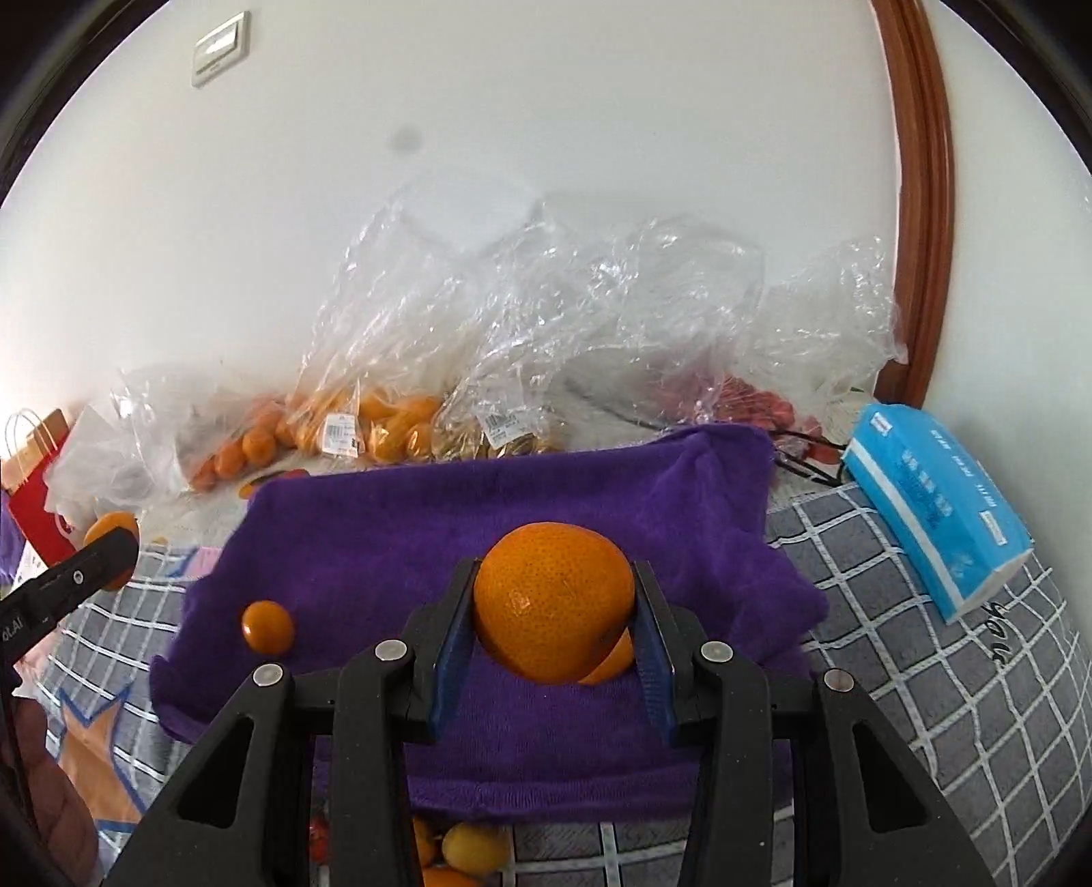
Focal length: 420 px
> is the round dimpled orange over 0.08 m wide
Return JSON.
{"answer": false}
> I want to know how far the small kumquat is from the camera. (Unit: m) Return JSON.
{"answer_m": 0.182}
